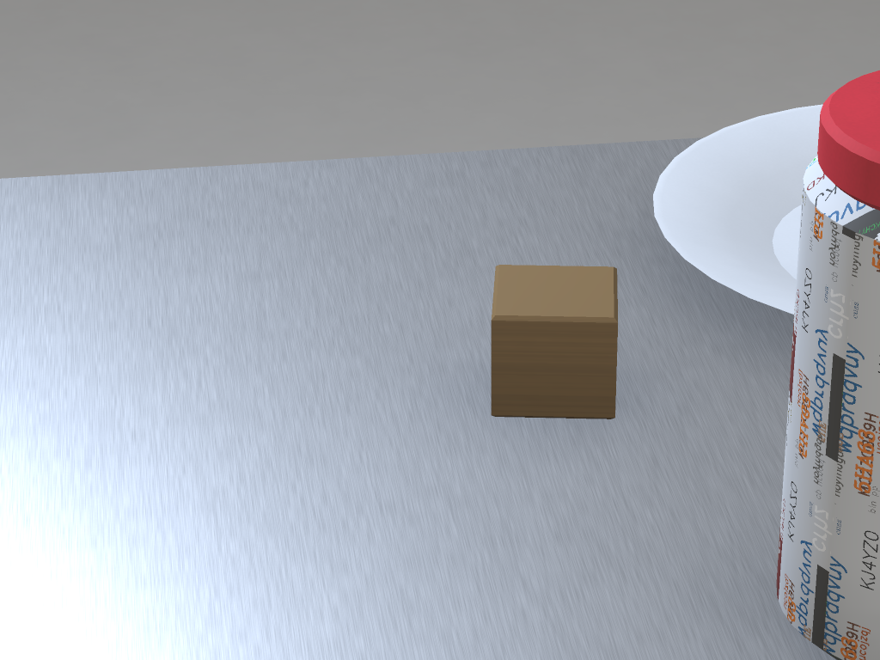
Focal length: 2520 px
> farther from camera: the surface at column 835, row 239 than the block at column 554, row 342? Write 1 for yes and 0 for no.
0
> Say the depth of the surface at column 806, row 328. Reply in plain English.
Somewhere near 2.1 ft.
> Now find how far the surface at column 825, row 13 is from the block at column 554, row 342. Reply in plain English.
Straight line: 9.0 ft.
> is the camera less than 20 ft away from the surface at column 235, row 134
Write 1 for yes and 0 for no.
1
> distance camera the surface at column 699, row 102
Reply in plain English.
Its depth is about 10.4 ft.
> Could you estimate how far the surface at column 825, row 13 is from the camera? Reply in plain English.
The camera is 11.3 ft from the surface at column 825, row 13.
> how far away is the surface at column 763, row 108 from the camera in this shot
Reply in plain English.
Approximately 10.3 ft.
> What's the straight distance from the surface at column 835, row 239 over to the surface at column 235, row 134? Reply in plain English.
Roughly 8.2 ft in a straight line.
